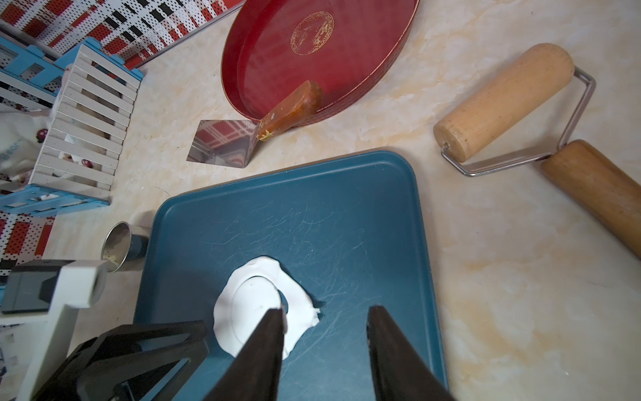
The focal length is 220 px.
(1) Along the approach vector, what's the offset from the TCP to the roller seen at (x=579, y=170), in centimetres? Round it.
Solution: 8 cm.
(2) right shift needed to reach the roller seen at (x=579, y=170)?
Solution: Yes.
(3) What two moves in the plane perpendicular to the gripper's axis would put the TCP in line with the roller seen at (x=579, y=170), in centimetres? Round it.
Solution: Right by 17 cm and up by 4 cm.
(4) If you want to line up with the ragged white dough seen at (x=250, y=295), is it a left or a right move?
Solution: Left.
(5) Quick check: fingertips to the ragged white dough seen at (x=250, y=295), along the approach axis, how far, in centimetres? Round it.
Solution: 11 cm.
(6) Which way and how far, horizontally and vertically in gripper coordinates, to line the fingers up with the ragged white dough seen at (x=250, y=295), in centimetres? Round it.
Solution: Left by 8 cm and down by 11 cm.
